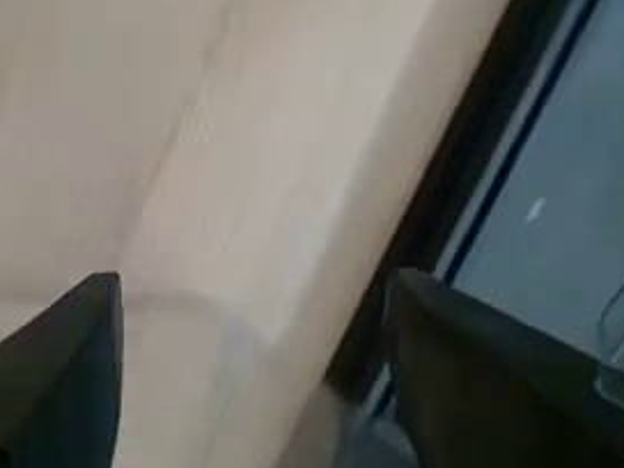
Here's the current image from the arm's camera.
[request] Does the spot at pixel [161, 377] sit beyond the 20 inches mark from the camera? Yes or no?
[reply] No
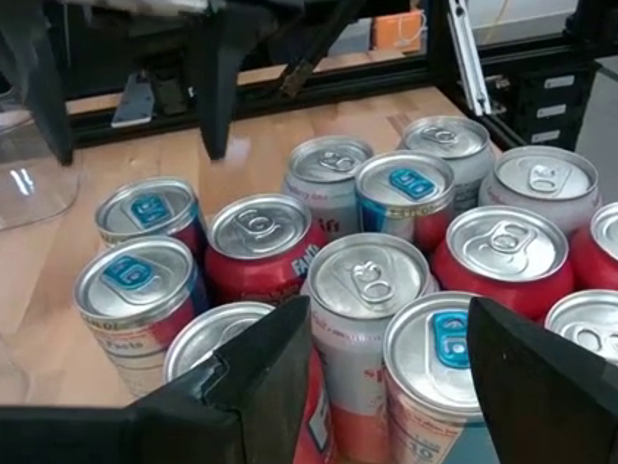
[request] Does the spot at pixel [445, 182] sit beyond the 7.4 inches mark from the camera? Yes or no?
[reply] Yes
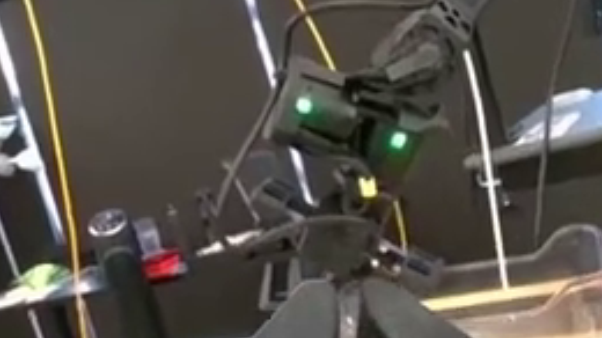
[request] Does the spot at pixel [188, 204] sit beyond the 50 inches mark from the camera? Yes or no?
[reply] Yes
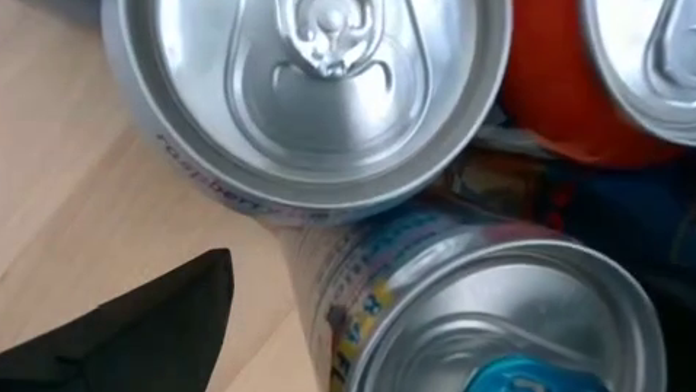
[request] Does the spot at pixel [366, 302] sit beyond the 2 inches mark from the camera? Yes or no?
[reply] Yes
